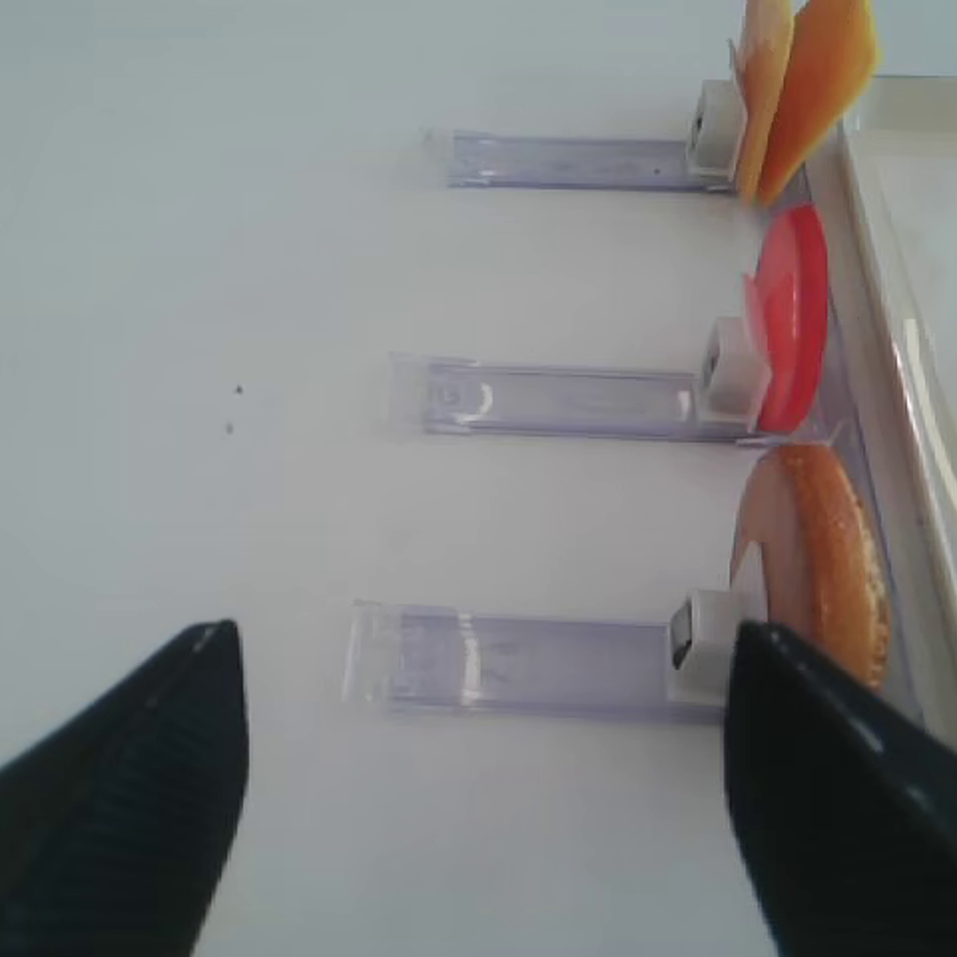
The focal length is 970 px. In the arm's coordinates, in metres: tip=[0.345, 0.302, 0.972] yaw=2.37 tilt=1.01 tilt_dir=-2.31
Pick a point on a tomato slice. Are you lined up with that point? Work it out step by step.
Tomato slice: at (788, 280)
Going straight down, the gripper lands at: (510, 954)
Offset right in the picture ≈ 0.106 m
Offset up in the picture ≈ 0.202 m
Picture right, in the arm's axes = (cos(yaw), sin(yaw)) = (cos(2.37), sin(2.37)) = (-0.717, 0.697)
Picture up, in the arm's axes = (-sin(yaw), cos(yaw)) = (-0.697, -0.717)
Move = offset right × picture right + offset up × picture up = 0.106 × (-0.717, 0.697) + 0.202 × (-0.697, -0.717) = (-0.217, -0.071) m
New position = tip + move = (0.345, 0.302) + (-0.217, -0.071) = (0.128, 0.231) m
Length of the move = √((-0.217)² + (-0.071)²) = 0.228 m
Lined up (within 0.02 m)? 0.228 ≥ 0.02, so no
